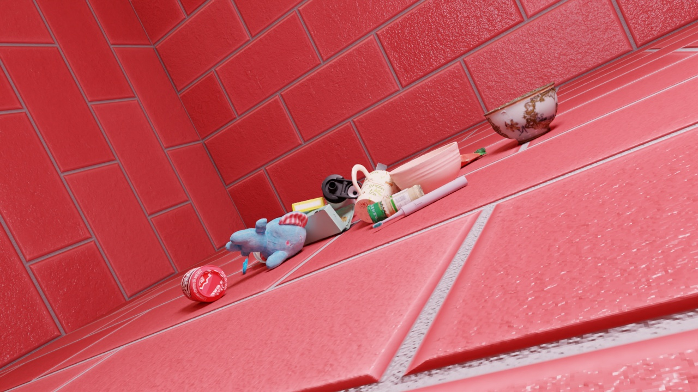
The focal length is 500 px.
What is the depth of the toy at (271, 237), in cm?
109.5
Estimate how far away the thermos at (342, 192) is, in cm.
121.4
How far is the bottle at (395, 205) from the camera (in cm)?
94.1
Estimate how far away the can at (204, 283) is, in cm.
107.0
